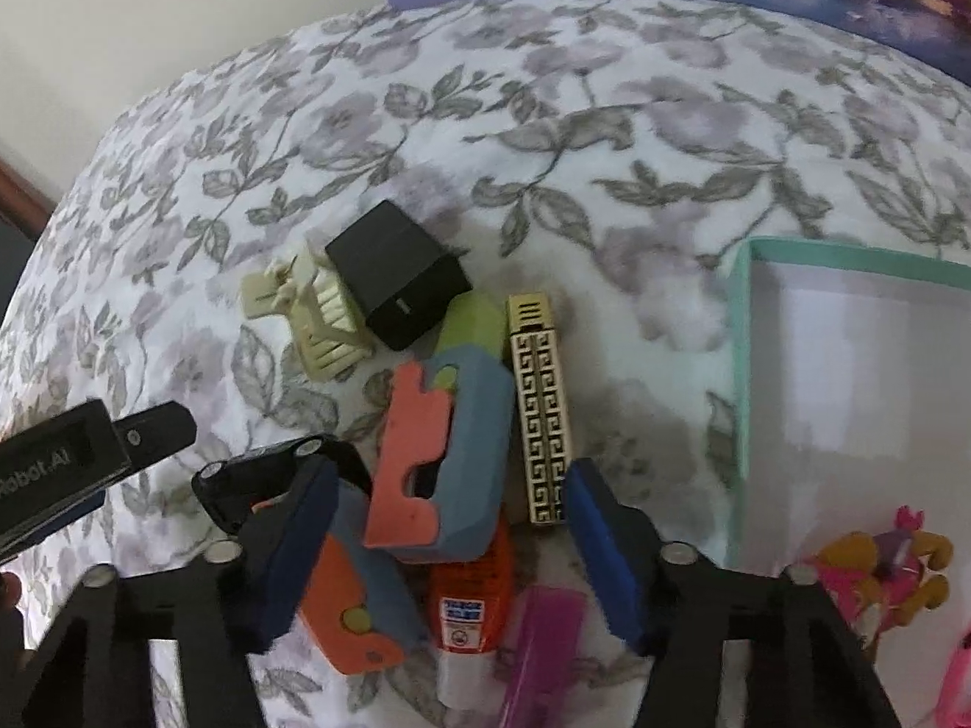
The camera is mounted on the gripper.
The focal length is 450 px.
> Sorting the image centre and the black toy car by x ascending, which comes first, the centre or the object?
the object
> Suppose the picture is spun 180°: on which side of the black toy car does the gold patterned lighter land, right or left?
left
